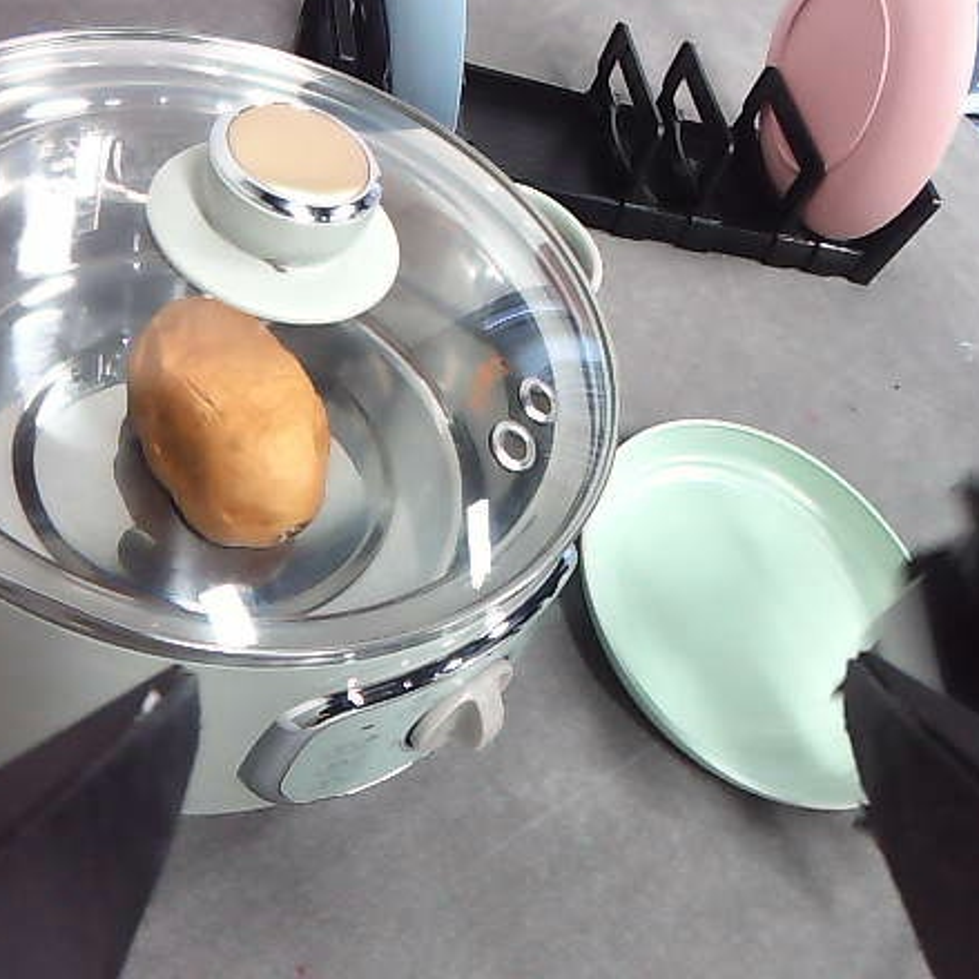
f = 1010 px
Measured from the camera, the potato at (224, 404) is 33.2cm away.
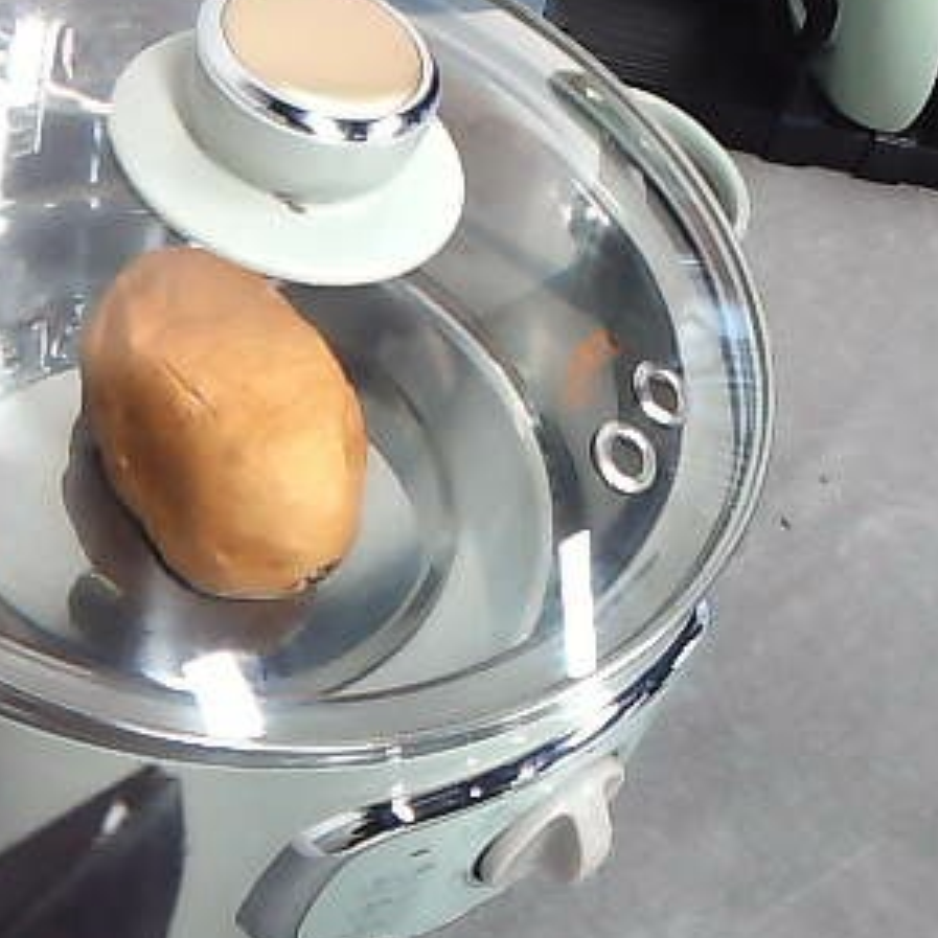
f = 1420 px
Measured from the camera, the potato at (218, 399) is 33.1cm away.
